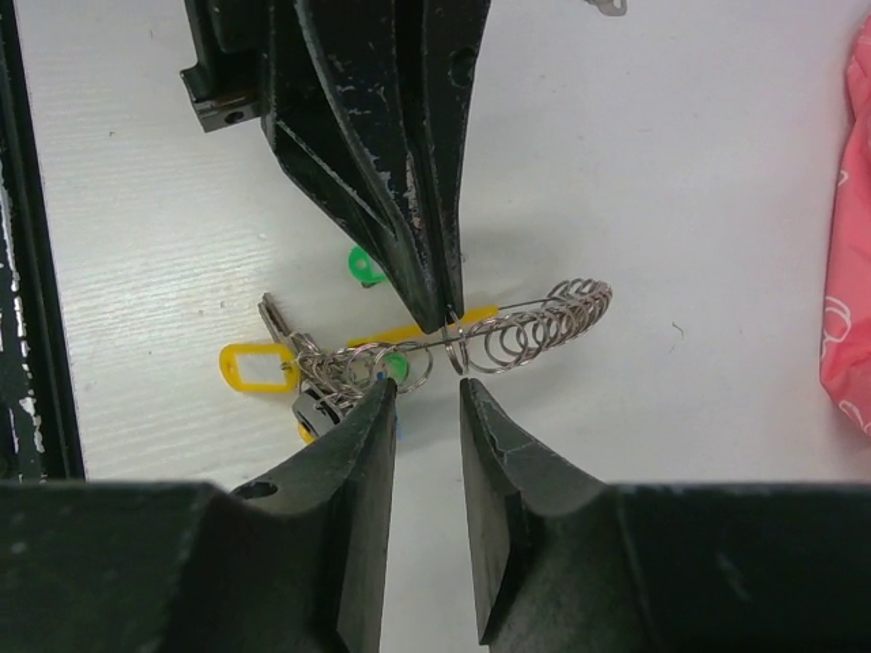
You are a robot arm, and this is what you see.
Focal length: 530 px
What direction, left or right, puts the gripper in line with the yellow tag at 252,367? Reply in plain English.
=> Compared with the jaws, the yellow tag at 252,367 is off to the left.
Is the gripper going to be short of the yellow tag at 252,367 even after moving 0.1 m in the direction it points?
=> No.
